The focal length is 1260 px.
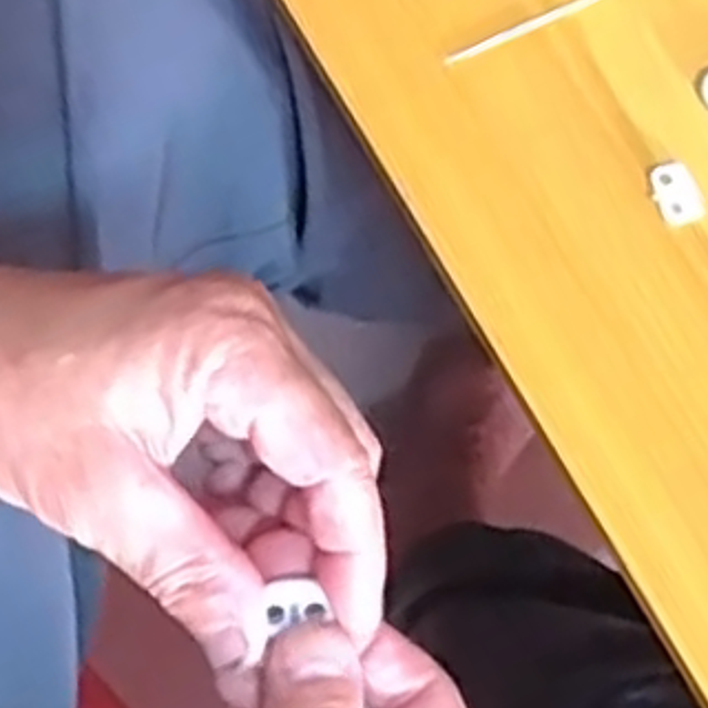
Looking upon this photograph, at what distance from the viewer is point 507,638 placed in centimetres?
59.7

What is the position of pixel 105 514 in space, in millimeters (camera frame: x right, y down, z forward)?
(-59, 38, 301)

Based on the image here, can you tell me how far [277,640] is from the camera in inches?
12.37

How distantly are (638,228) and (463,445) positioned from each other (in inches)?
16.59

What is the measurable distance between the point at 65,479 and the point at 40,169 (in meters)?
0.18

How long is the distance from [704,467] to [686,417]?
17 mm

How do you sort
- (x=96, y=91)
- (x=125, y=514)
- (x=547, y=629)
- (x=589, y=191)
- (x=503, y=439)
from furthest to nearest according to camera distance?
(x=503, y=439), (x=547, y=629), (x=96, y=91), (x=589, y=191), (x=125, y=514)

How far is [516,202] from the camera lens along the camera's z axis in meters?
0.39

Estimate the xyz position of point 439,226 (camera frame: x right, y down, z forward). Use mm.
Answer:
(27, -40, 395)

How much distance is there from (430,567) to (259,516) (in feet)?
1.29

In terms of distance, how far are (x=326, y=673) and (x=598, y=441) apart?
12.9cm

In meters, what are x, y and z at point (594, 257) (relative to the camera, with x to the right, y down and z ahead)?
(0.075, -0.030, 0.391)

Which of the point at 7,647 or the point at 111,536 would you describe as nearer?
the point at 111,536

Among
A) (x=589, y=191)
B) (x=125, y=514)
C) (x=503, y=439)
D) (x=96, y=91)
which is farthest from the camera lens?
(x=503, y=439)

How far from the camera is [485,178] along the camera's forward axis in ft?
1.29

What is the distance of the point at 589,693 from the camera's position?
0.51 m

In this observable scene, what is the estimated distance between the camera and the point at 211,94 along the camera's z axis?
469mm

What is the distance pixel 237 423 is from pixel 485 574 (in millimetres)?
405

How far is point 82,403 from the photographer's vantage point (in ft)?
0.98

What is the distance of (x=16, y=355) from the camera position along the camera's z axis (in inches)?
11.75

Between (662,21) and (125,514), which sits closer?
(125,514)

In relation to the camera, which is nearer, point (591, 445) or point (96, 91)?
point (591, 445)

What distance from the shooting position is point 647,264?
0.39 m
